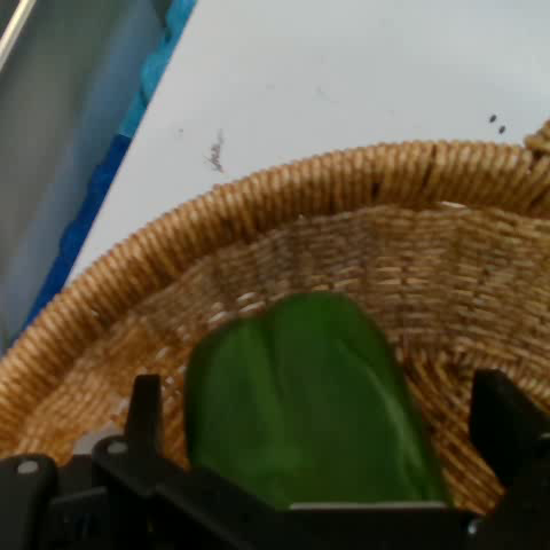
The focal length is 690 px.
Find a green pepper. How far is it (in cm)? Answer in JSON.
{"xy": [301, 413], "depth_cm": 17.8}
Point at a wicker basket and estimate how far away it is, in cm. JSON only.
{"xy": [431, 232], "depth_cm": 20.6}
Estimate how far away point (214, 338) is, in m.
0.20
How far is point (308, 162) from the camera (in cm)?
19.0
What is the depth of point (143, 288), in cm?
20.5
